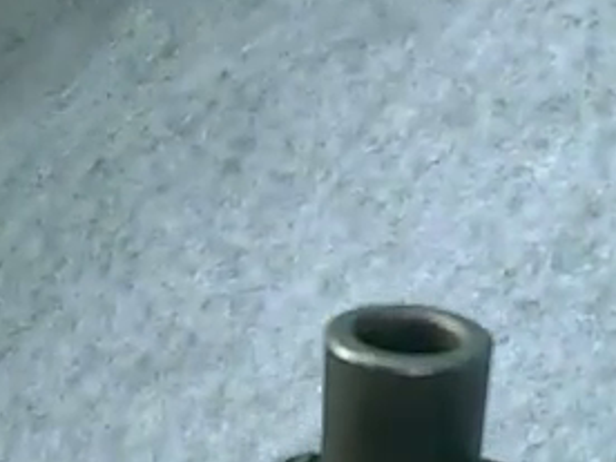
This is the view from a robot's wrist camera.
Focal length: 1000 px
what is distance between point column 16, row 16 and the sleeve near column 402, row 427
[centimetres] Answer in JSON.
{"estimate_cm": 32.5}
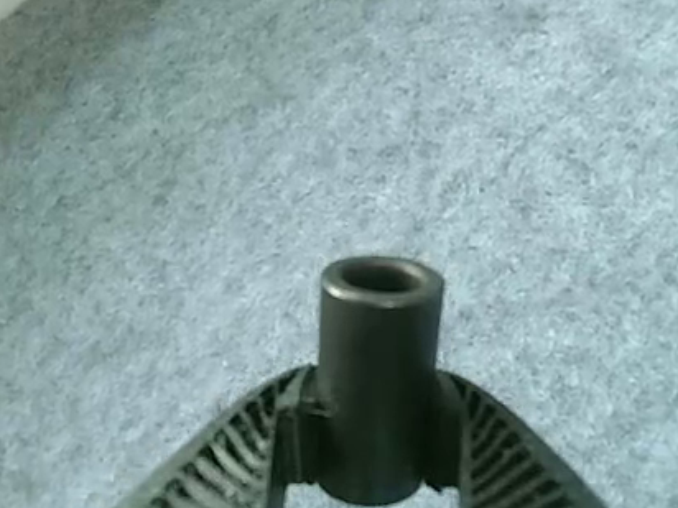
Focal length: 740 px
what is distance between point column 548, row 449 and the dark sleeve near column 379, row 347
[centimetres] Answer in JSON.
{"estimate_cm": 2.7}
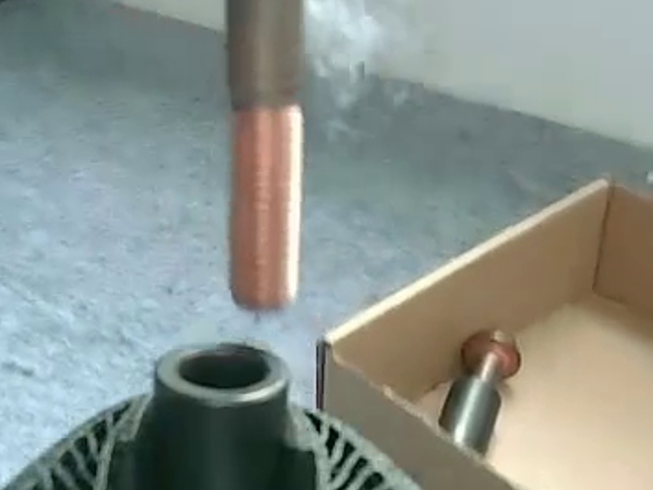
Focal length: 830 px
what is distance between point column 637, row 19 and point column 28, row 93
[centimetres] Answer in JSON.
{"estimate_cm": 37.6}
